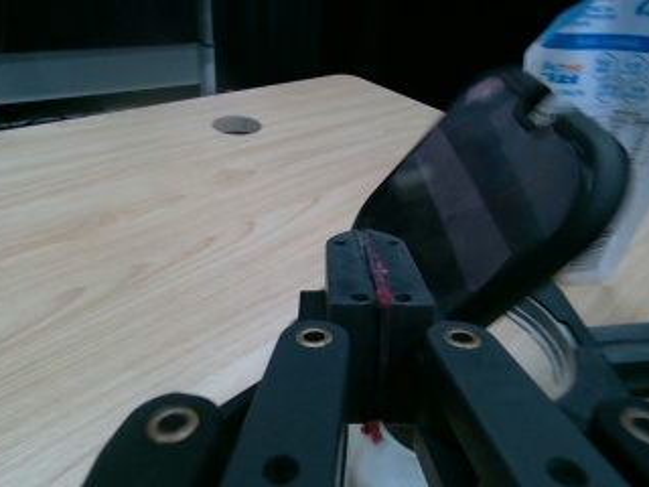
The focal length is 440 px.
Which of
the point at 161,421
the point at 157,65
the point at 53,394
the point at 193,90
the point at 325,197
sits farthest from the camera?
the point at 193,90

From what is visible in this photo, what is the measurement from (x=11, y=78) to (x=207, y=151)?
1.31 metres

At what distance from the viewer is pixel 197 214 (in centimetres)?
31.5

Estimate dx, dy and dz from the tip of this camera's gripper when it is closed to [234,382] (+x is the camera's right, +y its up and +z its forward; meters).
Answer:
(-0.051, -0.059, 0.095)

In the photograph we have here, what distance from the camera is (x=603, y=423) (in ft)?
0.18

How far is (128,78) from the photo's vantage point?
4.967 feet

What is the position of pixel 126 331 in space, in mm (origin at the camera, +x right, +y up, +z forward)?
(-102, -46, 225)

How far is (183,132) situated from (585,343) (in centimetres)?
38.4

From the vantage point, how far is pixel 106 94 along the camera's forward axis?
1.51 m

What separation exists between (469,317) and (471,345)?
2.1 centimetres

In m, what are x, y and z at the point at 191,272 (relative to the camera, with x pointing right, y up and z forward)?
(-0.081, -0.018, 0.266)

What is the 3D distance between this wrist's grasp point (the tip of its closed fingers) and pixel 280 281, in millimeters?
161

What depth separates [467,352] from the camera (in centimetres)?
6.7

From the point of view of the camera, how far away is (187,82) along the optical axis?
64.95 inches

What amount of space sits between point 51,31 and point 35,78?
0.15 metres

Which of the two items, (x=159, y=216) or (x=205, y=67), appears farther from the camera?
(x=205, y=67)

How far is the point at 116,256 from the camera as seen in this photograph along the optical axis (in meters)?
0.27

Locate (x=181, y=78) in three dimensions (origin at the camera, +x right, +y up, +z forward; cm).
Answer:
(-53.1, 61.4, 162.4)

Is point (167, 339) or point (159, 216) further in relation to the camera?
point (159, 216)

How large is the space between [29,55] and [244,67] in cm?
76.5

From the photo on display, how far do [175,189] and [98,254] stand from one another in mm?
88

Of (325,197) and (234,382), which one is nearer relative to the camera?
(234,382)

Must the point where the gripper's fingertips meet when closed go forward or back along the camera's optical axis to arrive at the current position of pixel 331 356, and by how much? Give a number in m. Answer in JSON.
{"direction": "back", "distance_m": 0.048}

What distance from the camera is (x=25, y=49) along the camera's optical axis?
51.84 inches

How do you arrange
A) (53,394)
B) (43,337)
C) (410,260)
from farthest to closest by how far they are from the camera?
(43,337), (53,394), (410,260)

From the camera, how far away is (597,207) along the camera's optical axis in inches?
3.01

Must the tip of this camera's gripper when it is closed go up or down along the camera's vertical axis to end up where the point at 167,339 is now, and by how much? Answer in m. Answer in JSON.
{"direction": "down", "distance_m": 0.042}
